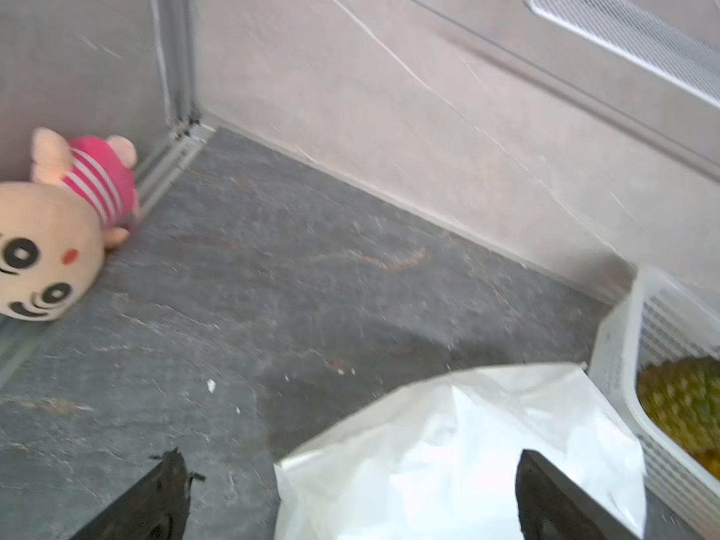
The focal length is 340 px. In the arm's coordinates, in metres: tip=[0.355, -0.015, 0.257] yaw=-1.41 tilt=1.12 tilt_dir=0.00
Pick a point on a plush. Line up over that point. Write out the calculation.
Plush: at (16, 241)
Going straight down, the gripper lands at: (264, 519)
Gap right in the picture ~ -0.219 m
Gap up in the picture ~ 0.160 m
Picture right, in the arm's axes = (cos(yaw), sin(yaw)) = (cos(-1.41), sin(-1.41)) = (0.160, -0.987)
Picture up, in the arm's axes = (-sin(yaw), cos(yaw)) = (0.987, 0.160)
Move = gap right * picture right + gap up * picture up = -0.219 * (0.160, -0.987) + 0.160 * (0.987, 0.160) = (0.123, 0.242) m
New position = tip + move = (0.355, -0.015) + (0.123, 0.242) = (0.478, 0.227) m
Distance to move = sqrt(0.123**2 + 0.242**2) = 0.271 m
Lined up before the move (within 0.02 m)? 0.271 >= 0.02, so no
